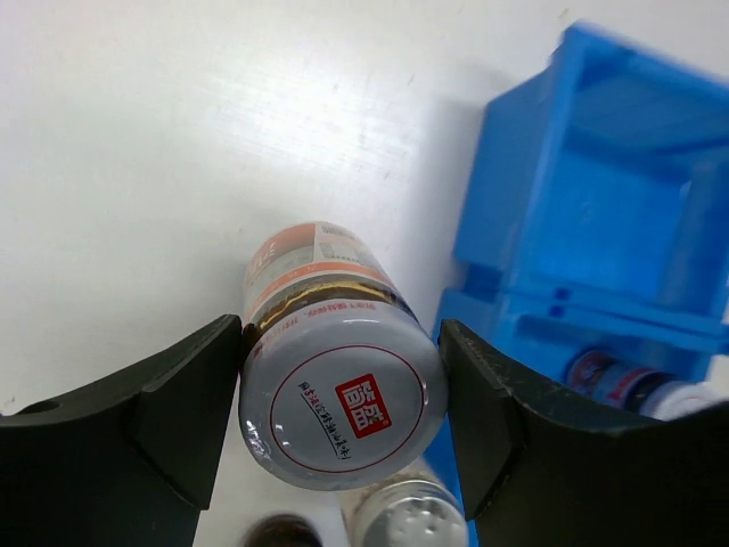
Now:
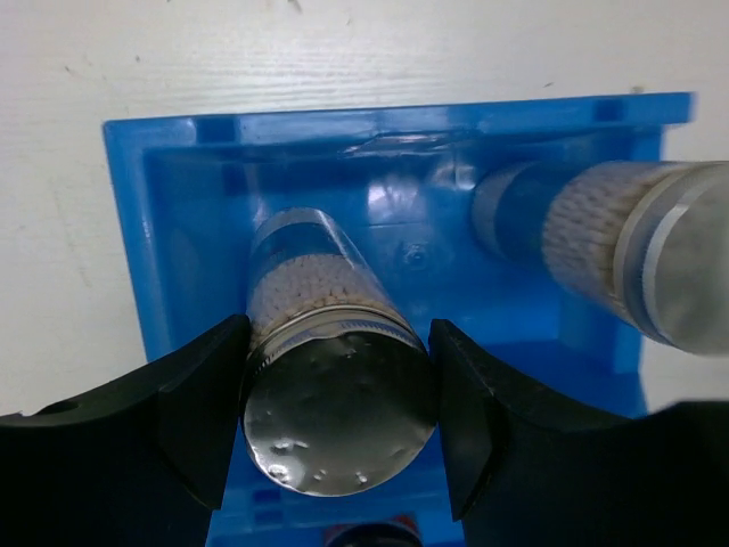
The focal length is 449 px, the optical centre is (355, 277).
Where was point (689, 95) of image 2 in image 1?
out of view
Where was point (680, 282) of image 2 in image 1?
out of view
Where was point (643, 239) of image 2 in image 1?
out of view
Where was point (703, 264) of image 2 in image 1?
out of view
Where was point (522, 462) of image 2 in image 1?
on the gripper
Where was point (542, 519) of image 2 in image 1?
on the gripper
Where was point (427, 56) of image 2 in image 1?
hidden
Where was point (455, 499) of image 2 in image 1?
on the gripper
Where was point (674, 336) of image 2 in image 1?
out of view
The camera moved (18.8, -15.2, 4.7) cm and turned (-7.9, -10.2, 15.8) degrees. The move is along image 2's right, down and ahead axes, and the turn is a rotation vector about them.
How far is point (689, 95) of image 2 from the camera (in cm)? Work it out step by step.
Match in image 1: out of view, so can't triangulate
Depth by eye: about 15.2 cm
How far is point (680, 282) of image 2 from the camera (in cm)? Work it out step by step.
Match in image 1: out of view, so can't triangulate
Depth by eye: about 12.6 cm
